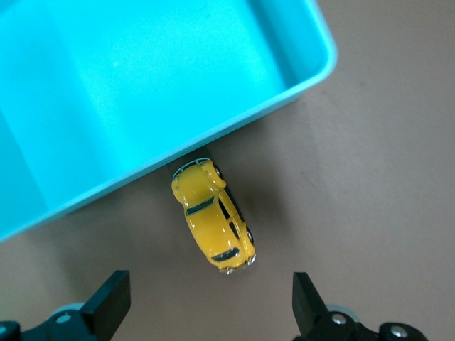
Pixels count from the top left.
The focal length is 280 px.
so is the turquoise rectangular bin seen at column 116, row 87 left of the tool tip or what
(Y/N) Y
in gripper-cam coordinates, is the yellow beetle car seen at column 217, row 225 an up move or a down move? up
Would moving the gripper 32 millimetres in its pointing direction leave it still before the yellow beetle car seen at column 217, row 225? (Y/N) Y
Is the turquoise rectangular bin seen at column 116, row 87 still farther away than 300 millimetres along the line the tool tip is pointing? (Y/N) N
